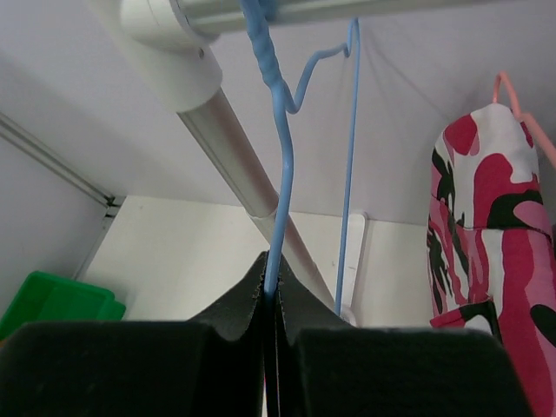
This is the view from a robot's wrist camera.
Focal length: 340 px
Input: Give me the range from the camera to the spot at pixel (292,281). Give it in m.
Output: The camera is 0.110 metres from the spot at pixel (292,281).
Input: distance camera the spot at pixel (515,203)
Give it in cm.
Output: 22.9 centimetres or so.
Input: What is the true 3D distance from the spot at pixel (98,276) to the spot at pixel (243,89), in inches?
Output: Around 21.7 inches.
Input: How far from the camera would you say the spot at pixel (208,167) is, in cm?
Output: Somewhere near 57.7 centimetres.
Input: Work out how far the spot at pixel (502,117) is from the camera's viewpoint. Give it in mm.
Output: Looks like 263 millimetres.
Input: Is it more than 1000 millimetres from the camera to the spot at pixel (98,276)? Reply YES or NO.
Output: NO
